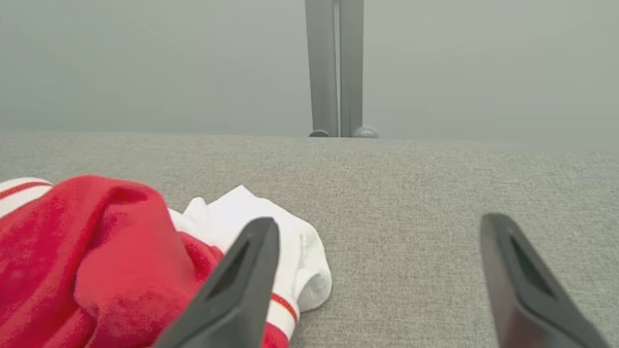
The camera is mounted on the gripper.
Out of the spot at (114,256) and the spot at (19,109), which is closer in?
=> The spot at (114,256)
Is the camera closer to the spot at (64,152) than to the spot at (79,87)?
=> Yep
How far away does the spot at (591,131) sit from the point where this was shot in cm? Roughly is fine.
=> 69 cm
